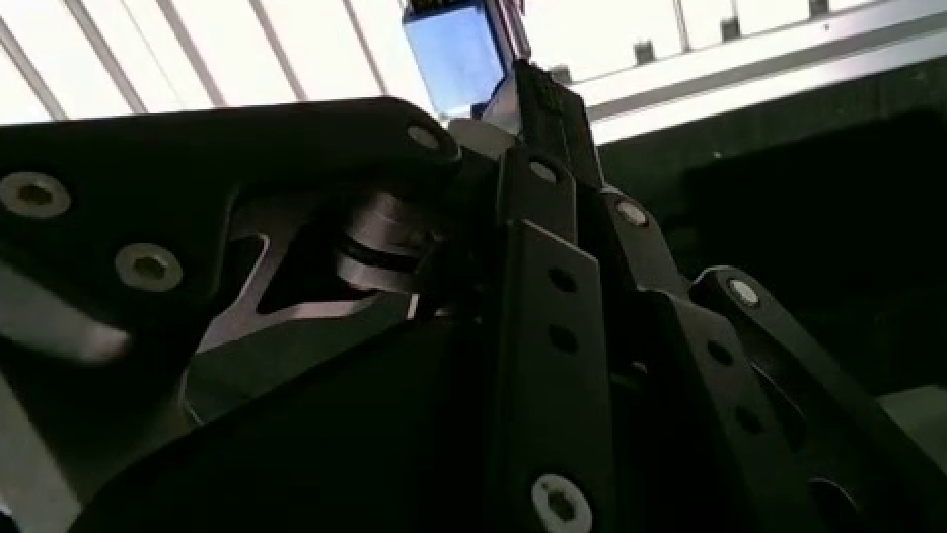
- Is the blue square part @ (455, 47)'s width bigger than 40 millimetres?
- No
